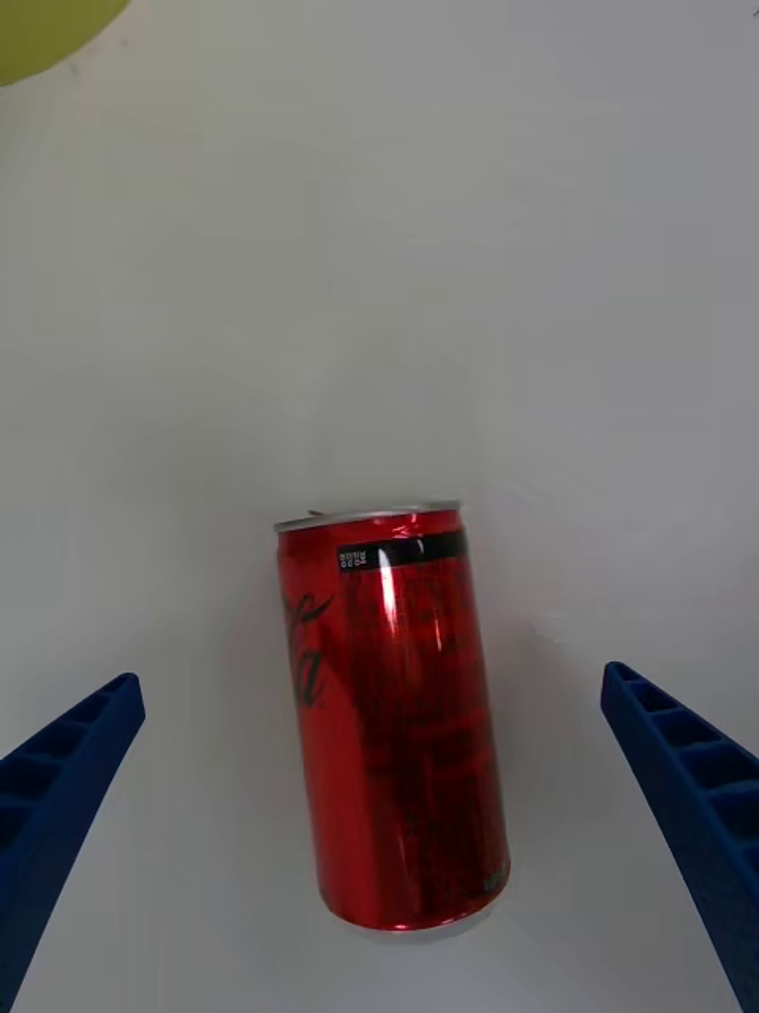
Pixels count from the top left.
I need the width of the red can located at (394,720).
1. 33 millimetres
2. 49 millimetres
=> 2.
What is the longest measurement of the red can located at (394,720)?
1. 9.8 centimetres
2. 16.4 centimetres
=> 1.
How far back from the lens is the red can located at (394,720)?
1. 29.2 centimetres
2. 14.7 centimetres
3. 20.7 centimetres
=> 2.
